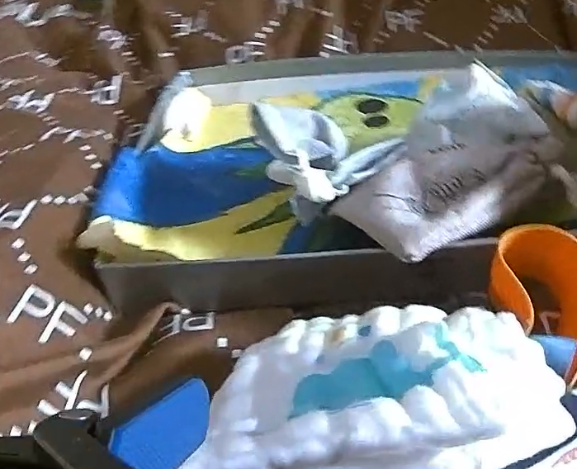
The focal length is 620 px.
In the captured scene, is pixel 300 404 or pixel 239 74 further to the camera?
pixel 239 74

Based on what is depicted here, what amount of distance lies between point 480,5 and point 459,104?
0.23m

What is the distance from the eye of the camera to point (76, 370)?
0.25 meters

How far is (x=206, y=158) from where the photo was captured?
1.422ft

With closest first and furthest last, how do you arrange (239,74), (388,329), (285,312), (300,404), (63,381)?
(300,404), (388,329), (63,381), (285,312), (239,74)

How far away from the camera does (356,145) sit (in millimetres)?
439

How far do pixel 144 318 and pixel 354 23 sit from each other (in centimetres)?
35.3

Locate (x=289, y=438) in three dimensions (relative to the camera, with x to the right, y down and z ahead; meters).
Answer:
(-0.001, 0.055, 0.161)

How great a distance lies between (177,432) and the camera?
4.85 inches

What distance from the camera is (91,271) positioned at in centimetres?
31.3

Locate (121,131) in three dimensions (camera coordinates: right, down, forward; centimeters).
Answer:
(-12.7, -7.6, 45.1)

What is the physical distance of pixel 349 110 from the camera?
0.48 metres

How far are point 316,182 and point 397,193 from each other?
1.63 inches

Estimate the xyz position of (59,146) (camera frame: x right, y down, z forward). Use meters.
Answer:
(-0.150, -0.055, 0.379)

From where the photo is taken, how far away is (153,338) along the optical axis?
0.29m

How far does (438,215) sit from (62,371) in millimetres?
184

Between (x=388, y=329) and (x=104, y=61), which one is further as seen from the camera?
(x=104, y=61)

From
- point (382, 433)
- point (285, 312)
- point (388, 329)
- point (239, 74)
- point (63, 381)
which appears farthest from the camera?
point (239, 74)

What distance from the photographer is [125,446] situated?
103 mm

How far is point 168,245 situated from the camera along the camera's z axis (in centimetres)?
34.2

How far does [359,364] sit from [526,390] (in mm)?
55

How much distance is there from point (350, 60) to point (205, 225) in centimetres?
20.2

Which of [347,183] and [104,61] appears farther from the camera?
[104,61]
